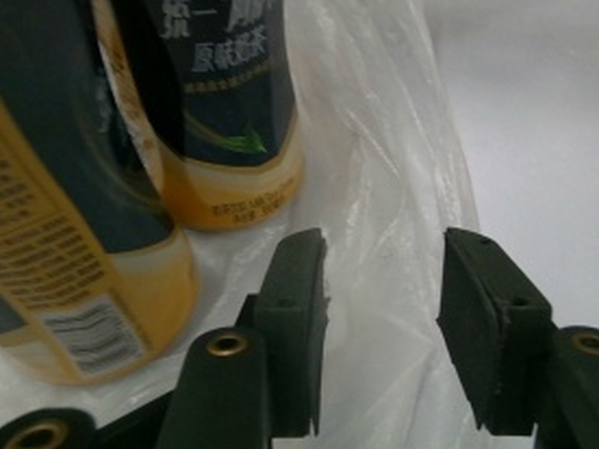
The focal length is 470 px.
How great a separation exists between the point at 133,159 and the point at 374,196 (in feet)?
0.34

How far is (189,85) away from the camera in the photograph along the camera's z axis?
0.420 ft

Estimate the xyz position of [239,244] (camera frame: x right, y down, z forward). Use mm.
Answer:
(-21, 7, 172)

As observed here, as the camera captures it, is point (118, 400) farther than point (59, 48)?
Yes

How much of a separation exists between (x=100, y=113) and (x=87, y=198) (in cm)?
1.7

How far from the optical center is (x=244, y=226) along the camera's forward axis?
17.1cm

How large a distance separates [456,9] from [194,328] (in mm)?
242

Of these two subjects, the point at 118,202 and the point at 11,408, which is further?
the point at 11,408

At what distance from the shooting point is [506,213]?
18.5 centimetres

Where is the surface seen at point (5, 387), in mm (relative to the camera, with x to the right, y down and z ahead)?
(-85, 48, 142)

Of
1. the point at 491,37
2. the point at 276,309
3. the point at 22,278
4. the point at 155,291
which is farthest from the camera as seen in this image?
the point at 491,37

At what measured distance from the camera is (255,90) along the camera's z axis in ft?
0.45

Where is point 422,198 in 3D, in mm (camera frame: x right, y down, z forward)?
(50, -11, 190)

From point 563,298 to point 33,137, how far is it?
0.17 meters

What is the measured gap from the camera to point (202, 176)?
152mm

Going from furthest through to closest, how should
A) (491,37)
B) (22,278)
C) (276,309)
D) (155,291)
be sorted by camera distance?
1. (491,37)
2. (155,291)
3. (22,278)
4. (276,309)

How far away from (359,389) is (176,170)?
0.291 ft

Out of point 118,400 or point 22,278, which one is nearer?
point 22,278

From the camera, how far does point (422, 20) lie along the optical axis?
0.889 ft

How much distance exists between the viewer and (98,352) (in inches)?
4.96

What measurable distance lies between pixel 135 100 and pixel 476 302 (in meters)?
0.10

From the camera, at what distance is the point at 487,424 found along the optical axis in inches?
2.93

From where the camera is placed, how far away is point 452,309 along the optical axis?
0.300 feet
